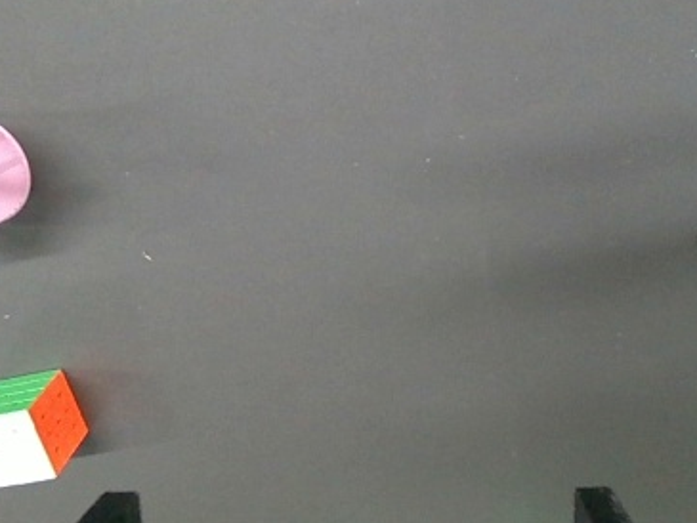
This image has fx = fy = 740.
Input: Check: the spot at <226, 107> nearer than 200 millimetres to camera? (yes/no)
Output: No
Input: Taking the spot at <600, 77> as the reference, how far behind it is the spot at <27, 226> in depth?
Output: Depth difference is 73 millimetres.
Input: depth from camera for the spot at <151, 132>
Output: Depth: 519 millimetres.
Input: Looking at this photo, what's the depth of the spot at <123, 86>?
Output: Maybe 509 millimetres.
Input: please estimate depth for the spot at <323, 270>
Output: Close to 547 millimetres.
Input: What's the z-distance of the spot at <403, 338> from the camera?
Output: 563 millimetres.
